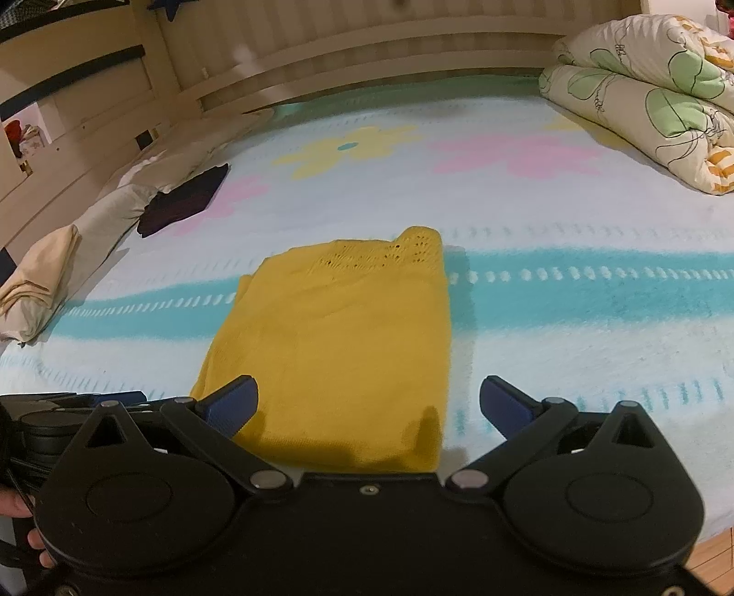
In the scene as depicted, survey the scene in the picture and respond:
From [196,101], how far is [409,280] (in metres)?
1.371

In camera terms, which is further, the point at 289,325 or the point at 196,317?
the point at 196,317

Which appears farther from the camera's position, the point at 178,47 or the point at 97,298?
the point at 178,47

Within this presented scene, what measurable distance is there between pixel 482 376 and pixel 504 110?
686mm

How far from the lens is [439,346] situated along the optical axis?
219 mm

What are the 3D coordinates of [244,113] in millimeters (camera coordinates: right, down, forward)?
(-499, -749, 1099)

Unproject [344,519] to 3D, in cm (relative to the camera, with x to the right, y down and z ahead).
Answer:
(-0.5, 3.5, 4.8)

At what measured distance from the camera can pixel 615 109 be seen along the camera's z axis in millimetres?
399

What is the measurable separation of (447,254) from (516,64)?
0.963 meters

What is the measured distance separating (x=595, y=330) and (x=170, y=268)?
543mm

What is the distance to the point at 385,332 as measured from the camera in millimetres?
233

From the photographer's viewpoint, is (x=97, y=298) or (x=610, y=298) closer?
(x=610, y=298)

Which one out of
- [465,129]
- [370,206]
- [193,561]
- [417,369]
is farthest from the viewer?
[465,129]

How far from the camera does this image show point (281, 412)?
210 mm

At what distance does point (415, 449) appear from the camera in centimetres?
17.2

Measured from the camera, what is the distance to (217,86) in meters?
1.025

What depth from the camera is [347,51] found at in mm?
923

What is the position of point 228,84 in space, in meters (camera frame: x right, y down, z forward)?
(-0.557, -0.852, 1.020)

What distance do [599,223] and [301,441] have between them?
35.6 cm

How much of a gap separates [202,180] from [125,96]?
679mm

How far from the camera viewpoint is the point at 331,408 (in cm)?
20.3

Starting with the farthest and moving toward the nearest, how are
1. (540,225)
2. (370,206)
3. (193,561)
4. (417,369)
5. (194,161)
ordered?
(194,161)
(370,206)
(540,225)
(417,369)
(193,561)

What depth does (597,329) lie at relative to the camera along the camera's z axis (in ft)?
0.710
